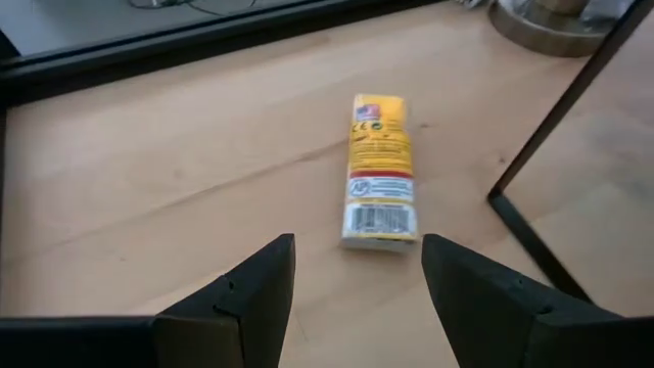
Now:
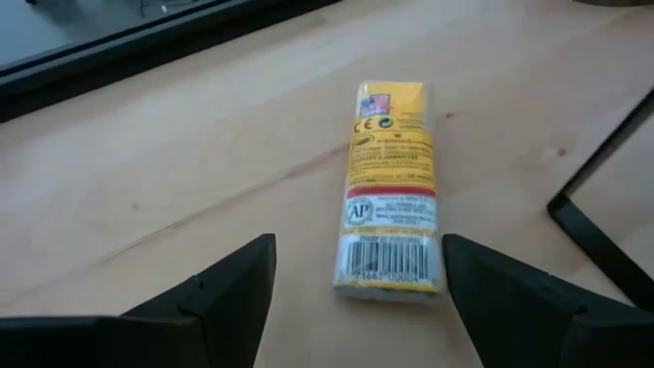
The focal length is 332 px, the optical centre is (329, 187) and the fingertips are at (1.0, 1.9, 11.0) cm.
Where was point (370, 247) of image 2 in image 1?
[368, 211]
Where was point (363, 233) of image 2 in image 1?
[363, 202]
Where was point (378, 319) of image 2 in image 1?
[371, 263]
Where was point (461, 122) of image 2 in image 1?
[431, 131]
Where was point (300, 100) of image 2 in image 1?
[308, 103]
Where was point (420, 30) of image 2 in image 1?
[404, 56]
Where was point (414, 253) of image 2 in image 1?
[399, 215]
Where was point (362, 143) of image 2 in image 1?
[359, 140]
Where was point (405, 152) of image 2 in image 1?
[392, 148]
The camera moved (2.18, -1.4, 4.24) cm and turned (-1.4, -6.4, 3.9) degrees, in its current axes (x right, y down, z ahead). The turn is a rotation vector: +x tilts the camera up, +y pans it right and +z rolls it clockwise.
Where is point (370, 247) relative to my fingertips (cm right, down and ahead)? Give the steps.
In image 1: (368, 211)
Lens distortion: small
Corrected for the turn = (368, 211) rotated by (1.4, 6.4, -3.9) degrees = (407, 199)
Shift in y = 199 − 247 = -48 px
Pixels from centre = 199 − 187 = 12 px
Depth = (focal length × move down − pixels from centre × move ahead) ÷ shift = (332 × (-1.4) − 12 × 4.24) ÷ (-48) = (-464.8 − 50.88) ÷ (-48) = -515.68 ÷ (-48) = 10.7 cm
Right of the camera = (x − centre x) × depth ÷ focal length = (370 − 329) × 10.7 ÷ 332 = 1.3 cm
Down from the camera = (y − centre y) × depth ÷ focal length = (247 − 187) × 10.7 ÷ 332 = 1.9 cm
From the fingertips = (right, down, depth) − fingertips = (1.3, 1.9, 10.7) − (1.0, 1.9, 11.0) = (0.3, 0.0, -0.3) cm
Between the fingers? yes
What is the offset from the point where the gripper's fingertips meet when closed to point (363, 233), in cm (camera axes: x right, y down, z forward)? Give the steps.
In image 1: (363, 202)
Lens distortion: small
Corrected for the turn = (363, 202) rotated by (1.4, 6.4, -3.9) degrees = (402, 190)
Shift in y = 190 − 233 = -43 px
Pixels from centre = 190 − 187 = 3 px
Depth = (focal length × move down − pixels from centre × move ahead) ÷ shift = (332 × (-1.4) − 3 × 4.24) ÷ (-43) = (-464.8 − 12.72) ÷ (-43) = -477.52 ÷ (-43) = 11.1 cm
Right of the camera = (x − centre x) × depth ÷ focal length = (363 − 329) × 11.1 ÷ 332 = 1.1 cm
Down from the camera = (y − centre y) × depth ÷ focal length = (233 − 187) × 11.1 ÷ 332 = 1.5 cm
From the fingertips = (right, down, depth) − fingertips = (1.1, 1.5, 11.1) − (1.0, 1.9, 11.0) = (0.1, -0.4, 0.1) cm
Between the fingers? yes
